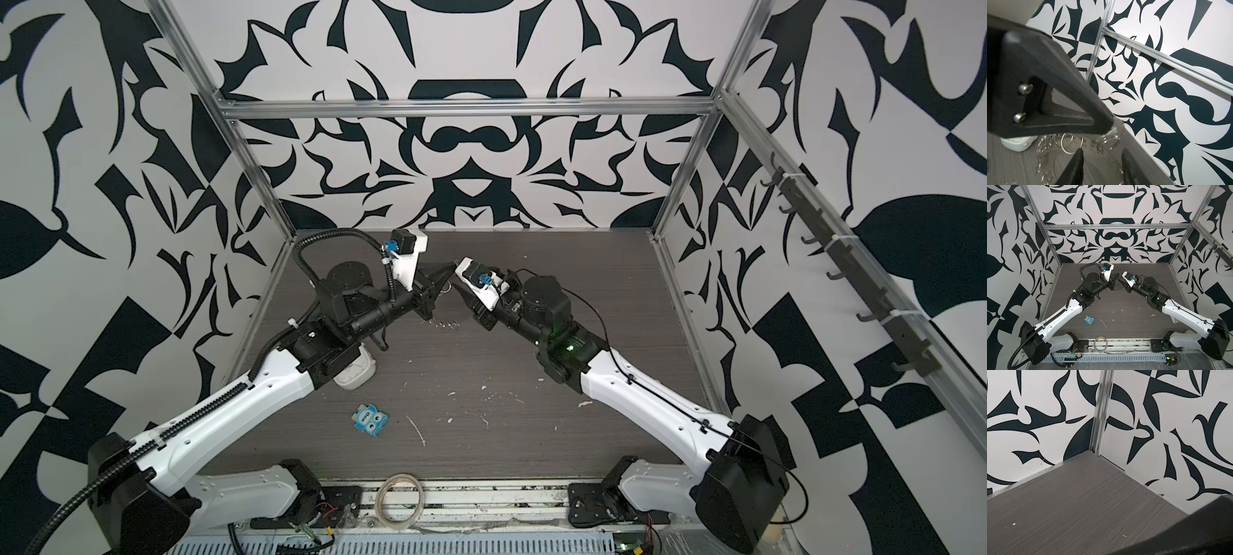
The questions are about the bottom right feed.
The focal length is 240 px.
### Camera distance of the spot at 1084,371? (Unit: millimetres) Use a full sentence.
Looking through the camera, the spot at 1084,371 is about 726 mm away.

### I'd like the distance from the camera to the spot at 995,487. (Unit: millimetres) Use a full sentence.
The depth of the spot at 995,487 is 633 mm.

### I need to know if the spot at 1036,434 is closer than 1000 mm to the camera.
Yes

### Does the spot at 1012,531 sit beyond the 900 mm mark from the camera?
No

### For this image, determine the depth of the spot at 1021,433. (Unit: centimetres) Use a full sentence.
From the viewpoint of this photo, the spot at 1021,433 is 63.0 cm away.

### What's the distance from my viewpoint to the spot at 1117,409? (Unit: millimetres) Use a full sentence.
Relative to the camera, the spot at 1117,409 sits at a depth of 830 mm.

